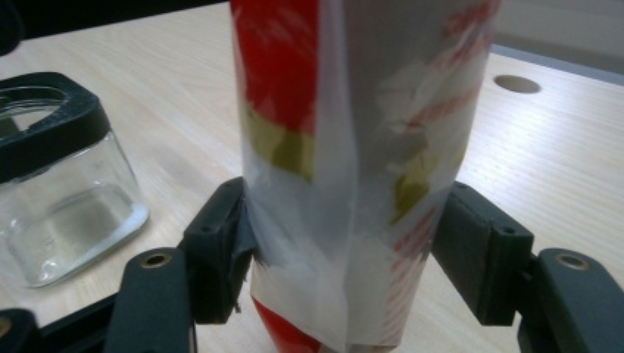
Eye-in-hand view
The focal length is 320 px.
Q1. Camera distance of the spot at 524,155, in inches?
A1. 10.2 in.

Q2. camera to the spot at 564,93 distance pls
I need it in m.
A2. 0.343 m.

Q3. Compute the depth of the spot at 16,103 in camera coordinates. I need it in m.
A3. 0.161 m.

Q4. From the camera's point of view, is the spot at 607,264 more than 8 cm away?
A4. Yes.

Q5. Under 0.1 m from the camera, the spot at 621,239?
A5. No.

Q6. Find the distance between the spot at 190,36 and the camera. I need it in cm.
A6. 47.3 cm.

